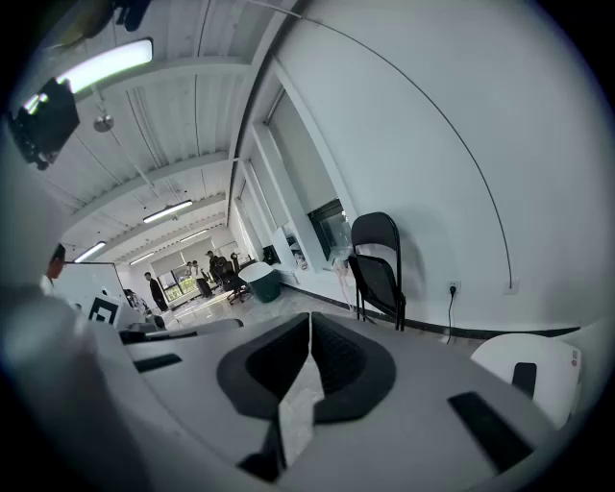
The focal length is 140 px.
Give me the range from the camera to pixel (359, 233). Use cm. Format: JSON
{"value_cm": 95}
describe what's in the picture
A fisheye view of a bright white room with a dark-tipped gripper in front, a black folding chair by the wall, windows along one side and a few people in the background.
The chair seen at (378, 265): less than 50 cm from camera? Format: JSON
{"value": false}
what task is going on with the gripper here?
No clear task is visible; the gripper is just pointed out into the room and doesn't seem to be handling anything.
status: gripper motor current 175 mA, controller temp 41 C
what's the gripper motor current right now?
175 mA
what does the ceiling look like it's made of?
It looks like white-painted corrugated metal panels.
